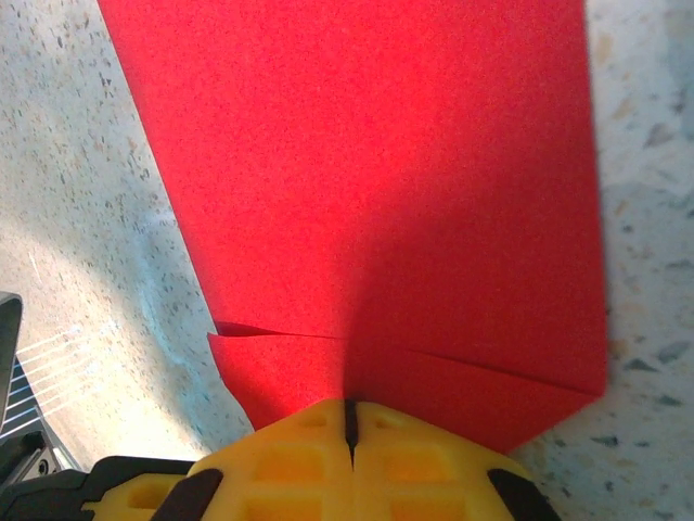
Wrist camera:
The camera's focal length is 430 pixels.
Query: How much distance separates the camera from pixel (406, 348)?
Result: approximately 8 centimeters
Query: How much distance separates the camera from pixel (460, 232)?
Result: approximately 6 centimeters
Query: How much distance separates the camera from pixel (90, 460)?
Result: approximately 43 centimeters
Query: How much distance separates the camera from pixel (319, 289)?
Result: approximately 9 centimeters
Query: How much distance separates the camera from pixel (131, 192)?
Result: approximately 13 centimeters
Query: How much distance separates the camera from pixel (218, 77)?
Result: approximately 9 centimeters
